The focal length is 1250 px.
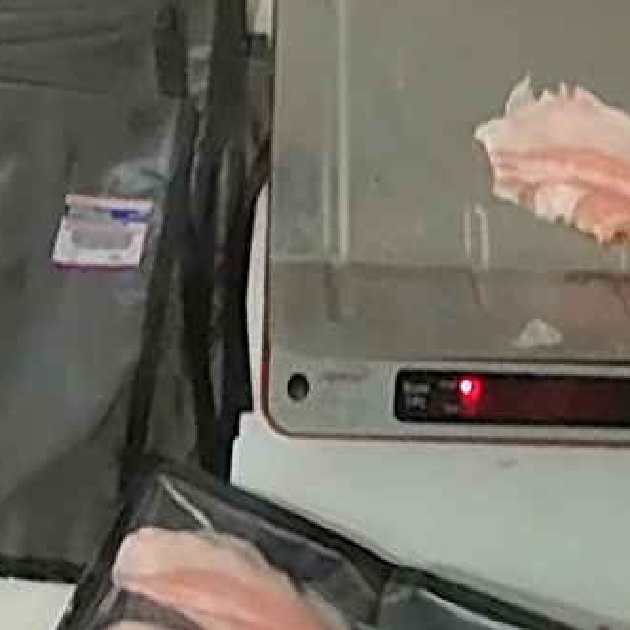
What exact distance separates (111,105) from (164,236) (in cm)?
10.3

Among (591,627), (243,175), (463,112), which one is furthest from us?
(243,175)

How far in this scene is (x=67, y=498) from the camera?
65.8 centimetres

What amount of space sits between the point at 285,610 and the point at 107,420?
0.138 metres

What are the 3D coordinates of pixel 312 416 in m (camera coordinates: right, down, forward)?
(-0.001, 0.052, 0.650)

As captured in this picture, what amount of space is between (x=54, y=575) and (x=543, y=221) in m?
0.309

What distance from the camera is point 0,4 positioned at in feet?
2.663

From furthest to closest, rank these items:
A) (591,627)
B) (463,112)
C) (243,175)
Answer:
(243,175)
(463,112)
(591,627)

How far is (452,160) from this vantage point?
654 mm

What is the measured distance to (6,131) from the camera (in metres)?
0.763

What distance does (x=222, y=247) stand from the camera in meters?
0.726

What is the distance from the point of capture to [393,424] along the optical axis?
2.159 feet

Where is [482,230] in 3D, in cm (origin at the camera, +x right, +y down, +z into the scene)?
(8.5, -4.3, 63.1)

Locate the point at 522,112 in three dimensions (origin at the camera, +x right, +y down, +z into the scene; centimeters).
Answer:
(11.0, -10.7, 66.2)

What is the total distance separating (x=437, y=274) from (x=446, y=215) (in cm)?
3.3

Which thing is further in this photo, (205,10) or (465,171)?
(205,10)

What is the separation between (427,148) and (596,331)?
0.129m

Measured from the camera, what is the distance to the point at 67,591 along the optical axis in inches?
25.28

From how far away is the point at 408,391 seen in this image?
0.653m

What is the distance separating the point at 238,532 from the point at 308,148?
204 mm

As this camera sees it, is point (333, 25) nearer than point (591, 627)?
No

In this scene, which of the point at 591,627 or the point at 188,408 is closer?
the point at 591,627

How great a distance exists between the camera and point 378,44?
2.259 ft
